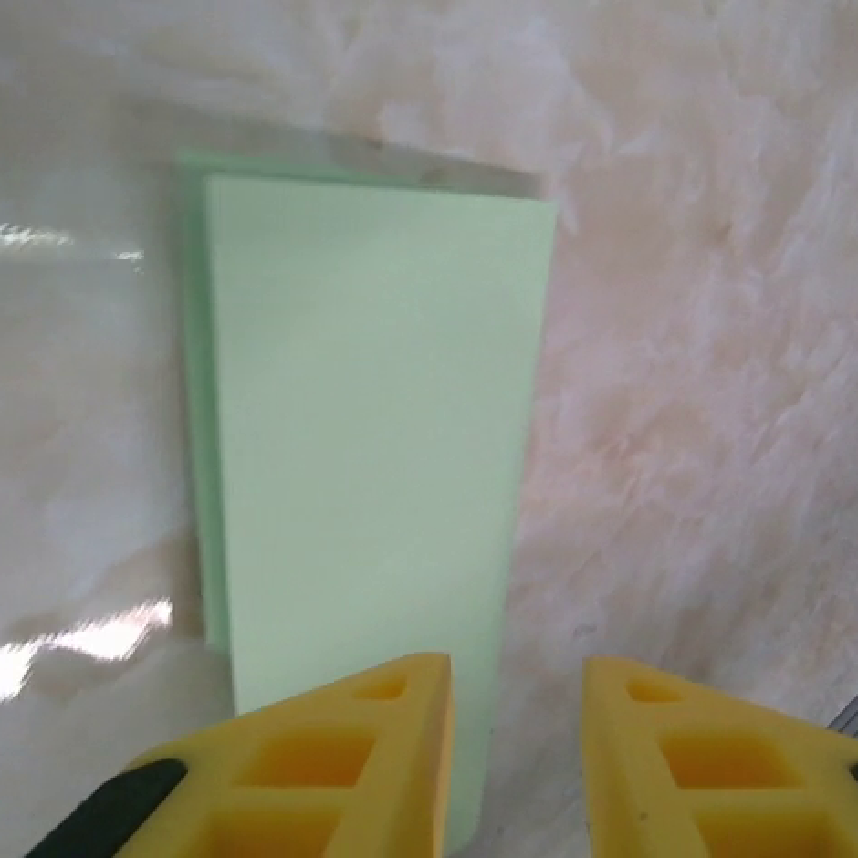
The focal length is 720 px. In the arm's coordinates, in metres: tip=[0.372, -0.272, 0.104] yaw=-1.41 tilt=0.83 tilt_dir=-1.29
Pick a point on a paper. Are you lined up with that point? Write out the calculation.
Paper: pixel (369, 420)
Where the gripper would land if lowered straight down: (231, 499)
Gap right in the picture: about 0.035 m
Gap up in the picture: about 0.006 m
Picture right, in the arm's axes = (cos(yaw), sin(yaw)) = (cos(-1.41), sin(-1.41)) = (0.160, -0.987)
Picture up, in the arm's axes = (-sin(yaw), cos(yaw)) = (0.987, 0.160)
Move = gap right * picture right + gap up * picture up = 0.035 * (0.160, -0.987) + 0.006 * (0.987, 0.160) = (0.012, -0.034) m
New position = tip + move = (0.372, -0.272) + (0.012, -0.034) = (0.384, -0.306) m
Distance to move = sqrt(0.012^2 + (-0.034)^2) = 0.036 m
Lined up (within 0.02 m)? 0.036 >= 0.02, so no
